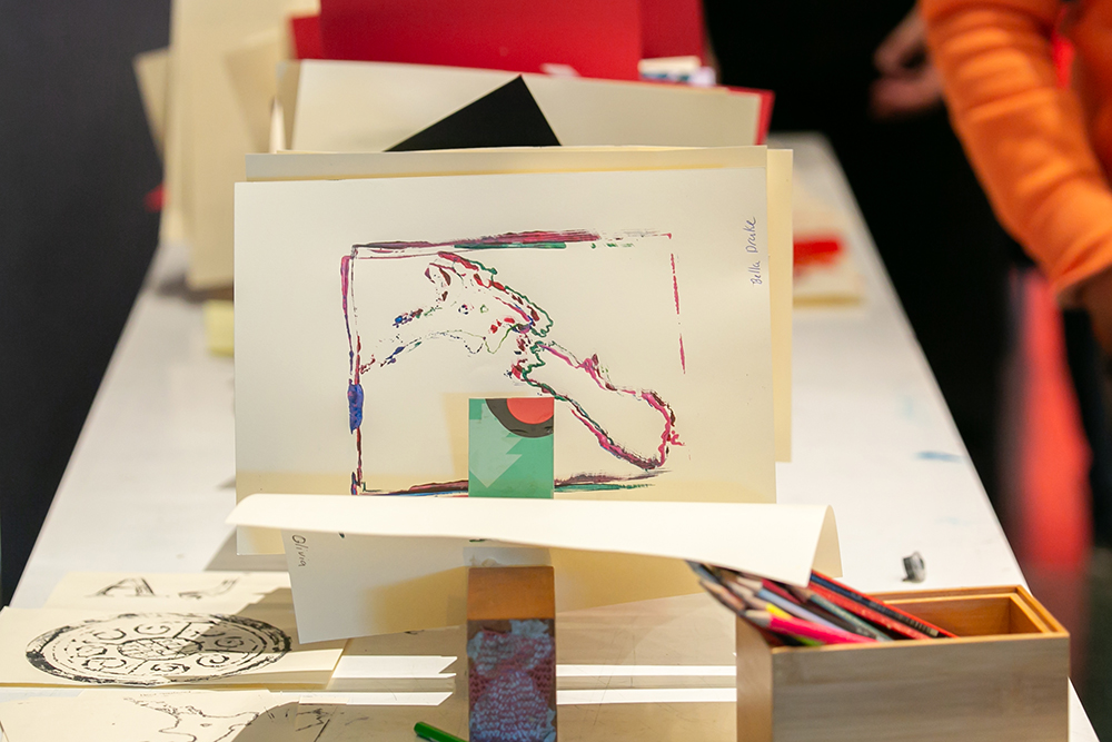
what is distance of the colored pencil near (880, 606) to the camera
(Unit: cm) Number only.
74

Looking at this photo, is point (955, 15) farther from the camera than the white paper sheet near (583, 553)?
Yes

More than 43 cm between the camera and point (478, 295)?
Yes

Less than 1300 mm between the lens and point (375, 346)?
Yes

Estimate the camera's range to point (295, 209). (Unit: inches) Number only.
33

